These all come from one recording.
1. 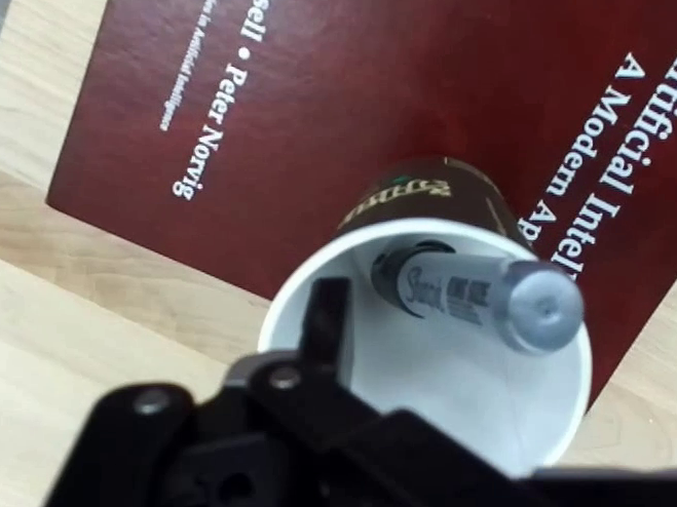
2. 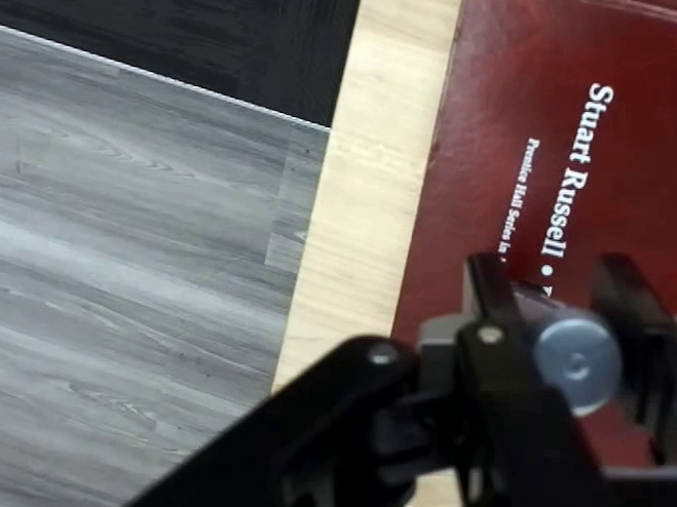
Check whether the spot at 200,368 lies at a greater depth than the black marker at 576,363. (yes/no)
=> yes
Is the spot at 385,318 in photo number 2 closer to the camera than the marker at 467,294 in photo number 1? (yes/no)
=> no
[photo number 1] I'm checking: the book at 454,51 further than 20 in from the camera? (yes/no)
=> no
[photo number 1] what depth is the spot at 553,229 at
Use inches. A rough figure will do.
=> 11 in
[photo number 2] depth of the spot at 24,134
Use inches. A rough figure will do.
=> 55 in
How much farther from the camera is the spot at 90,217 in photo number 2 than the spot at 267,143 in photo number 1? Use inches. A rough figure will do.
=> 45 in
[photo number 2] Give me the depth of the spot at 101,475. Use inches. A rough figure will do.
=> 65 in
